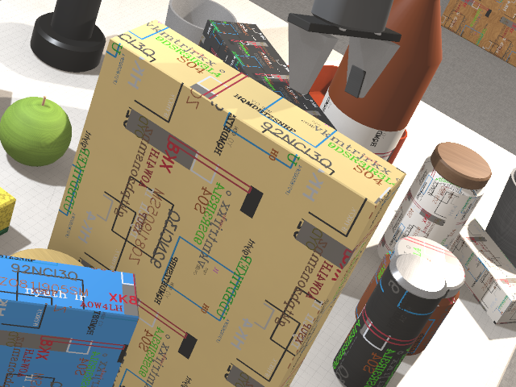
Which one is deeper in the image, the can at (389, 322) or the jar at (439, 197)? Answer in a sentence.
The jar is more distant.
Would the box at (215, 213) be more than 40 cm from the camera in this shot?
Yep
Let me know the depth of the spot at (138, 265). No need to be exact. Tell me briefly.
Approximately 68 cm.
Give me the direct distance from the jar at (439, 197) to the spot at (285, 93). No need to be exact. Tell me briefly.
Roughly 19 cm.
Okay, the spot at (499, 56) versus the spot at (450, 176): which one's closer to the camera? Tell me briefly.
The spot at (450, 176), I think.
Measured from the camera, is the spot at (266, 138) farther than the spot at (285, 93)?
Nope
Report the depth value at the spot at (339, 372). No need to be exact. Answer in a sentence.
I'd estimate 86 cm.
